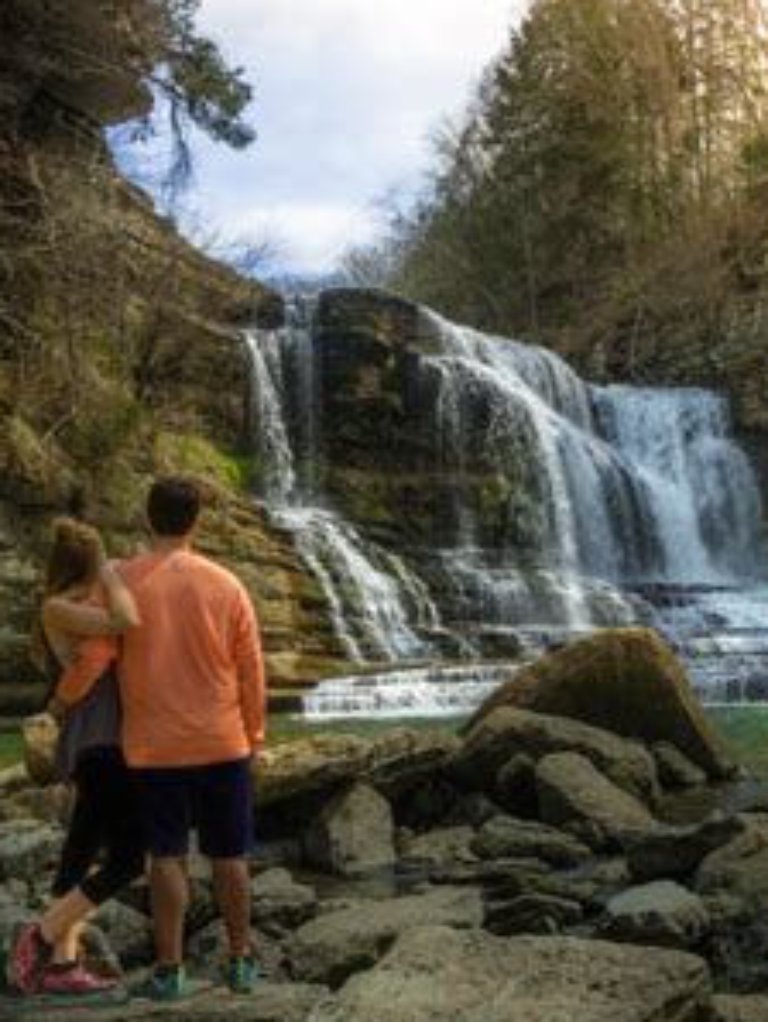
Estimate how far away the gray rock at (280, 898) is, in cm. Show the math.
Endpoints: (251, 898), (319, 898)
Real size ≈ 29.9 cm
Apparent size = 319 - 251 = 68 px
Focal length ≈ 1350 px
Distance from the camera = focal length · real size / apparent size = 1350 · 29.9 / 68 = 593.6 cm
